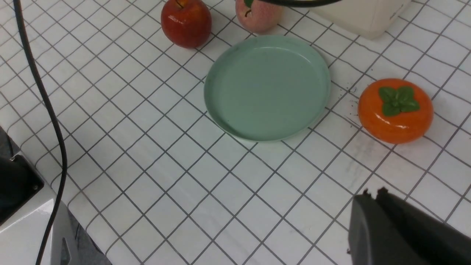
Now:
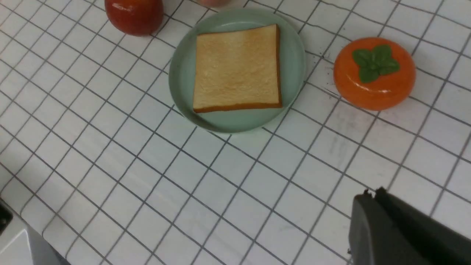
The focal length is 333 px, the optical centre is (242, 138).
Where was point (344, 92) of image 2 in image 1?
[366, 122]
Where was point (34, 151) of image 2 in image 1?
[71, 132]
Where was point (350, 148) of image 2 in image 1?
[363, 174]
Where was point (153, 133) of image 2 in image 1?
[183, 133]
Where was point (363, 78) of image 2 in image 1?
[385, 112]
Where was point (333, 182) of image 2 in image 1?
[344, 201]
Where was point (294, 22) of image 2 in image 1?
[326, 56]
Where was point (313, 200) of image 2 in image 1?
[322, 215]
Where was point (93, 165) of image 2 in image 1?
[124, 153]
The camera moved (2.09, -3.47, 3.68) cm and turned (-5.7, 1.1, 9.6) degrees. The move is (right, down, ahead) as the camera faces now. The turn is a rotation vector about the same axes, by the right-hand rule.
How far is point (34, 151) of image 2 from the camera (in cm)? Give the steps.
Match in image 1: (71, 132)
Lens distortion: small
Corrected for the turn = (71, 132) rotated by (5.7, -1.1, -9.6) degrees = (61, 128)
Parallax in x = 61 - 34 = 27 px
Pixels from centre = 61 - 242 = -181 px
Depth = (focal length × move right - pixels from centre × move ahead) / parallax = (333 × 2.09 - (-181) × 3.68) / 27 = (695.97 - (-666.08)) / 27 = 1362.05 / 27 = 50.4 cm
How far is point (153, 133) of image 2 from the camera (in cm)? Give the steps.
Match in image 1: (183, 133)
Lens distortion: small
Corrected for the turn = (183, 133) rotated by (5.7, -1.1, -9.6) degrees = (173, 110)
Parallax in y = 110 - 133 = -23 px
Pixels from centre = 110 - 138 = -28 px
Depth = (focal length × move down - pixels from centre × move ahead) / parallax = (333 × (-3.47) - (-28) × 3.68) / (-23) = (-1155.51 - (-103.04)) / (-23) = -1052.47 / (-23) = 45.8 cm
